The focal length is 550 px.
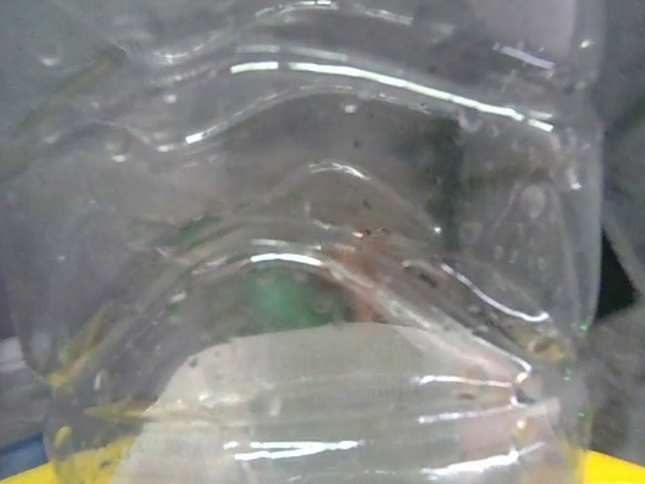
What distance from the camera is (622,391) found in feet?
2.16

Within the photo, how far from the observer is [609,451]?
61.1 centimetres

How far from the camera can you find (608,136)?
2.864 ft

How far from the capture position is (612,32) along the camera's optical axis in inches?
25.85

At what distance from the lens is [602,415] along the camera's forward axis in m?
0.63

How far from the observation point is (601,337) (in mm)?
691

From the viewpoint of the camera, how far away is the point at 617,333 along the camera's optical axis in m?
0.71

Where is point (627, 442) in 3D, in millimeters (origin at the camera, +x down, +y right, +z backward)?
(236, 358, -626)

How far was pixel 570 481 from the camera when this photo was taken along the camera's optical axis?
0.230 feet

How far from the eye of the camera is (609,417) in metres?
0.63
